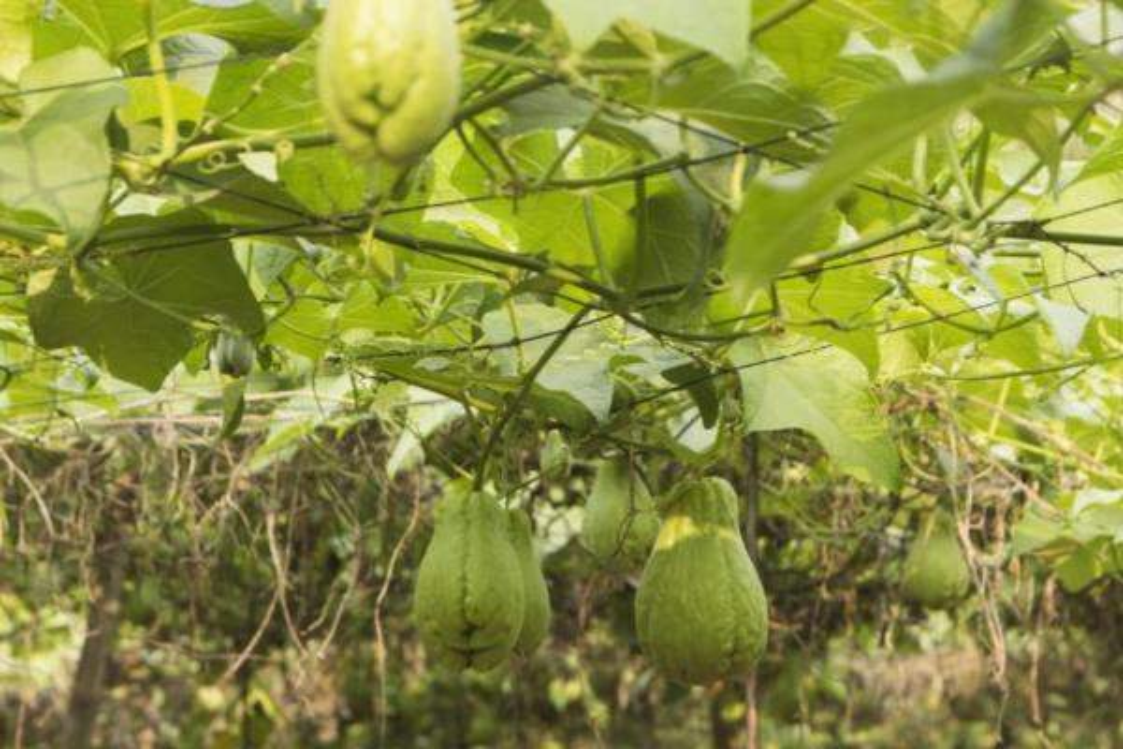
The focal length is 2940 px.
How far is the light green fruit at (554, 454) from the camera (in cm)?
239.5
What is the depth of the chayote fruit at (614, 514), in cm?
226.5
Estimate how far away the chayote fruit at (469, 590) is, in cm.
199.1
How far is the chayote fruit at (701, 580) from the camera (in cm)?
199.6
